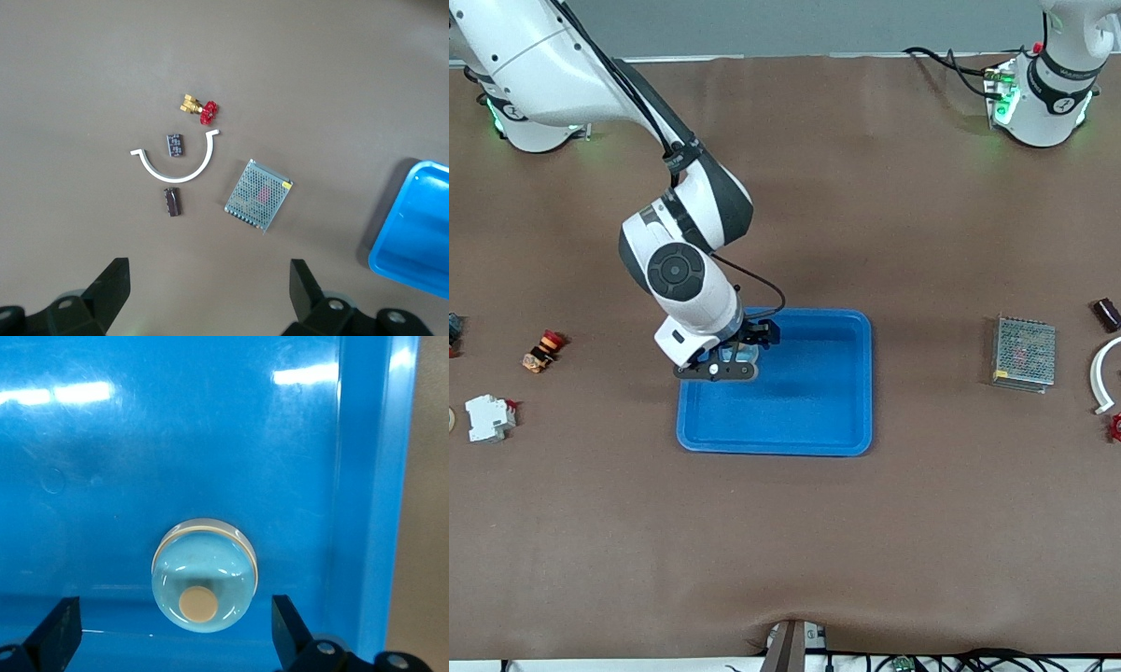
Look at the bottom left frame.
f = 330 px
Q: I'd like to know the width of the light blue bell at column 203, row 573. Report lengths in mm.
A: 60mm
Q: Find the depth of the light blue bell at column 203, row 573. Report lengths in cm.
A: 16.9cm
